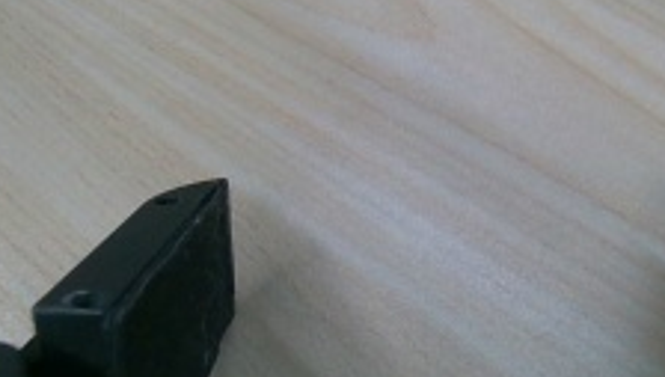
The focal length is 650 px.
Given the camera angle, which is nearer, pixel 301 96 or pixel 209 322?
pixel 209 322

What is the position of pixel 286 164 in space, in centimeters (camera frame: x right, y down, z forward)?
(-0.8, -0.4, 12.1)

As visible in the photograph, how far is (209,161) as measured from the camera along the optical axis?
0.123 metres

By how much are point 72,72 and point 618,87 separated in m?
0.110

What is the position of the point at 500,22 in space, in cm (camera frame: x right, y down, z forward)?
(3.6, -3.5, 13.3)

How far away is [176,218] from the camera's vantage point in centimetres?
7.9

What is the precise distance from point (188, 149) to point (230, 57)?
2.2 cm

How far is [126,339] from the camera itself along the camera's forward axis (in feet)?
0.206

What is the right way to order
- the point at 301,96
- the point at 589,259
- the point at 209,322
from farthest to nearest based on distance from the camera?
the point at 301,96 → the point at 589,259 → the point at 209,322

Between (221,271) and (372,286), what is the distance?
0.099ft

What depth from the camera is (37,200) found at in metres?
0.123

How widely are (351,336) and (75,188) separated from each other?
5.8 centimetres

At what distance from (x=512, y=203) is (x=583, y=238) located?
0.54 inches

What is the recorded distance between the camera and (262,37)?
13.6 centimetres

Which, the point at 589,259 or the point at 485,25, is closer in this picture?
the point at 589,259

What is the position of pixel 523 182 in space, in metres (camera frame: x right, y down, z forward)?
(0.035, -0.001, 0.115)

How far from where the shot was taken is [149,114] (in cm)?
12.9

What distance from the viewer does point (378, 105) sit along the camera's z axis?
0.412 feet

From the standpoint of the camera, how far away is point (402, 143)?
0.121 metres

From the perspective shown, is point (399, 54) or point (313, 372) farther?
point (399, 54)

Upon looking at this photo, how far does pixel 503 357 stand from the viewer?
101 millimetres

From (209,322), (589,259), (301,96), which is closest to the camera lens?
(209,322)

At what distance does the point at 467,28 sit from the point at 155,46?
65 millimetres
